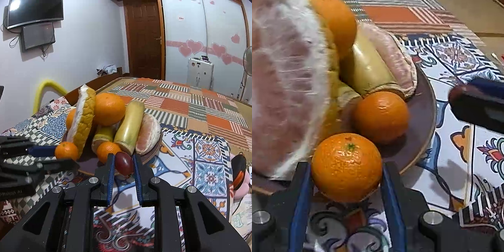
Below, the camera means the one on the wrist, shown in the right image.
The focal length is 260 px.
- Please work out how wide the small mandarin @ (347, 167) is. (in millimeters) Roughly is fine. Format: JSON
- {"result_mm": 31}
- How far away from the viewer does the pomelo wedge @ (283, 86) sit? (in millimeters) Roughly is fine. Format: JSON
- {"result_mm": 125}
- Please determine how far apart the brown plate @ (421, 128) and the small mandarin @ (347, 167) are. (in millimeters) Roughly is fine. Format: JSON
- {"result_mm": 92}
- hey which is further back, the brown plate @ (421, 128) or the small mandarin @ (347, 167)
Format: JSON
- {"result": "brown plate"}
